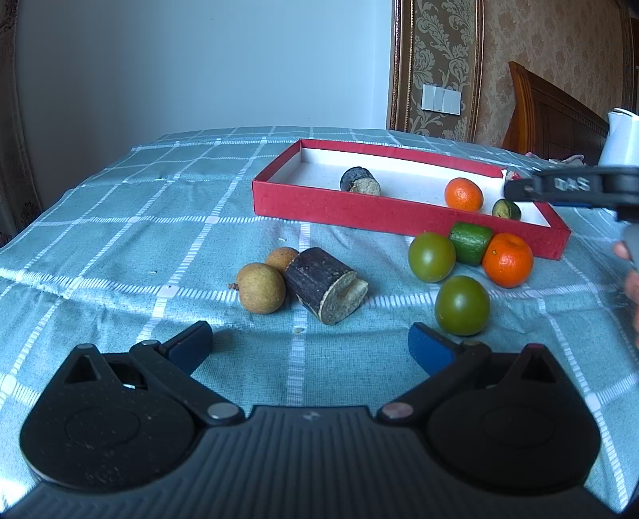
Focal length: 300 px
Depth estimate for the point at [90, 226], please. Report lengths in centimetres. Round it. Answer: ~26 cm
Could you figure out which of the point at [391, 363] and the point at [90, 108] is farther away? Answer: the point at [90, 108]
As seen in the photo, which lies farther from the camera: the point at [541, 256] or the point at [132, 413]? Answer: the point at [541, 256]
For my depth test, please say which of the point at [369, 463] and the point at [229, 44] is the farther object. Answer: the point at [229, 44]
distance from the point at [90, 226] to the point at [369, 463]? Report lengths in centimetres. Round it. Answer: ~34 cm
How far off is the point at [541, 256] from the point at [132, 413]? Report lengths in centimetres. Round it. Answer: ~32 cm
